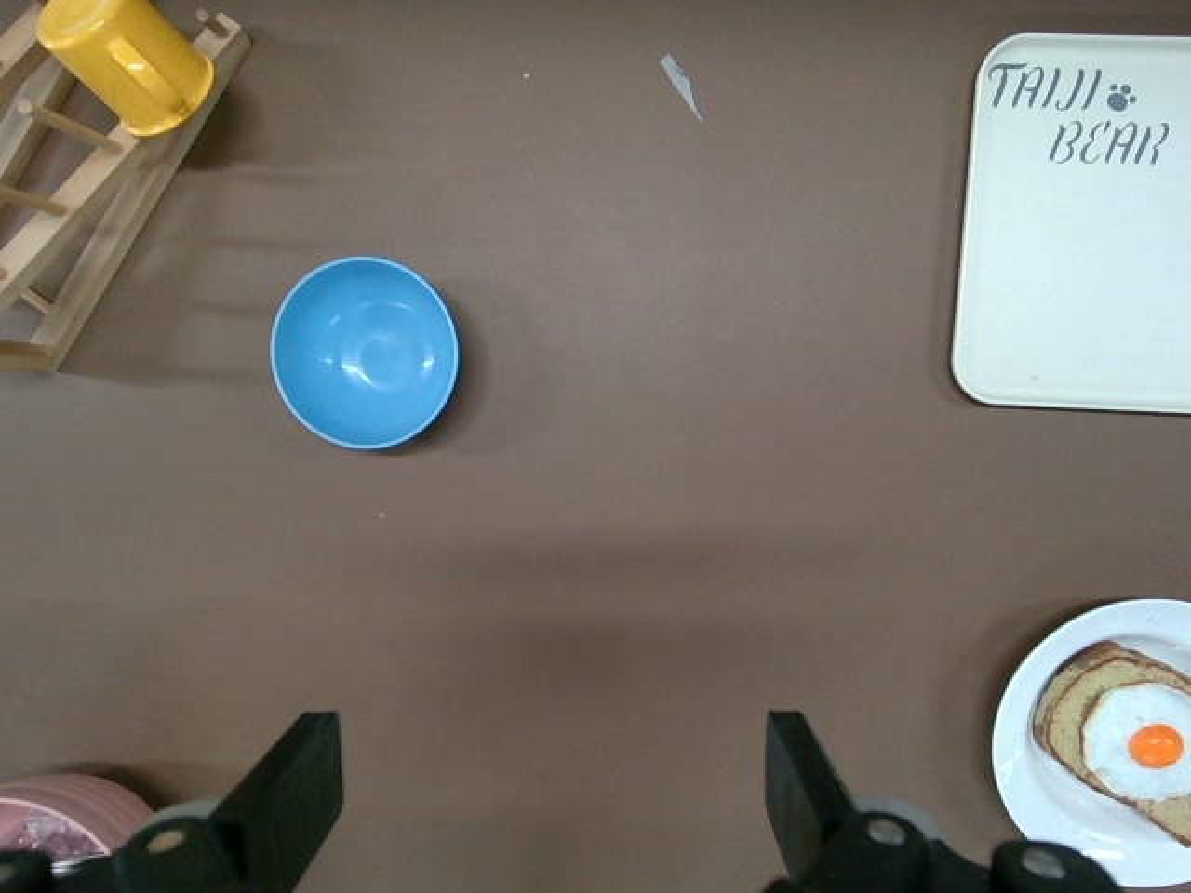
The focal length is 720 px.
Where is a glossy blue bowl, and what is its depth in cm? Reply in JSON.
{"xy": [367, 352], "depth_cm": 54.9}
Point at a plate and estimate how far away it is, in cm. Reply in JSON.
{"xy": [1046, 797], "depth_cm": 54.0}
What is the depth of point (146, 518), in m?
0.574
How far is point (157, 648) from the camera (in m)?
0.583
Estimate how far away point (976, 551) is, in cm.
54.9
